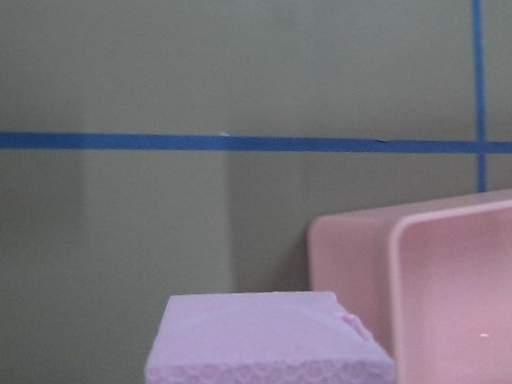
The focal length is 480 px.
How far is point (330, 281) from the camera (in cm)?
30.7
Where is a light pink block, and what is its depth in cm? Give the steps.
Pixel: (269, 341)
Edges: (154, 342), (374, 342)
Span in pixels = 374 - 154 = 220 px
Actual span ~ 6.1 cm
Distance from the camera = focal length * actual span / span in pixels = 480 * 6.1 / 220 = 13.3 cm
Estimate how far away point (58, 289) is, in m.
0.282
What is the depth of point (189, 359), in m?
0.124
